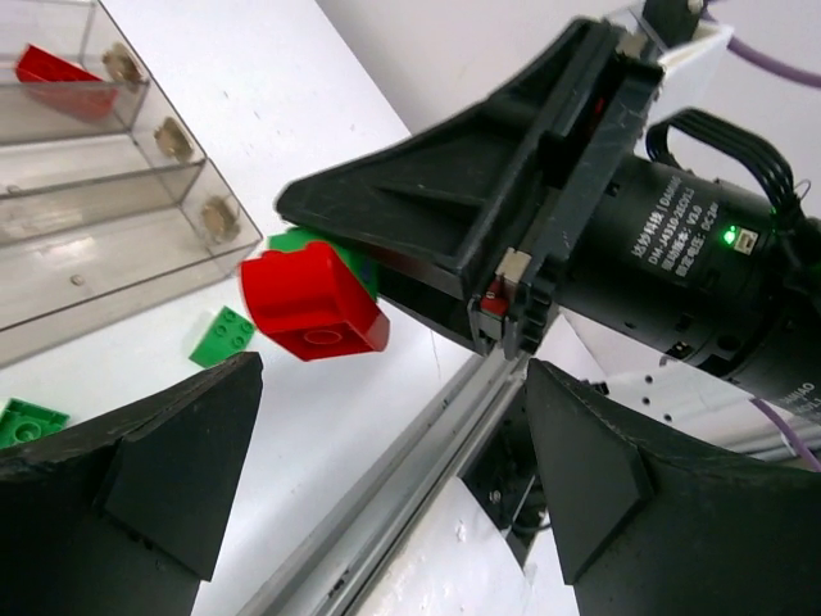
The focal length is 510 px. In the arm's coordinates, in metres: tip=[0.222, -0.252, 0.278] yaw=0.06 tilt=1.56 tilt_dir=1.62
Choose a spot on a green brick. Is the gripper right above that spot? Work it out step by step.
Green brick: pixel (27, 422)
Spot straight below the gripper: (131, 541)
Error right in the image ≈ -0.080 m
Error up in the image ≈ 0.048 m
Image right, in the arm's axes = (cos(yaw), sin(yaw)) = (cos(0.06), sin(0.06)) = (0.998, 0.060)
Image up, in the arm's axes = (-sin(yaw), cos(yaw)) = (-0.060, 0.998)
Move = error right * image right + error up * image up = -0.080 * (0.998, 0.060) + 0.048 * (-0.060, 0.998) = (-0.083, 0.043) m
Target = tip + move = (0.222, -0.252) + (-0.083, 0.043) = (0.139, -0.209) m
Distance to move = sqrt((-0.083)^2 + 0.043^2) = 0.093 m
Lined up (within 0.02 m)? 0.093 >= 0.02, so no
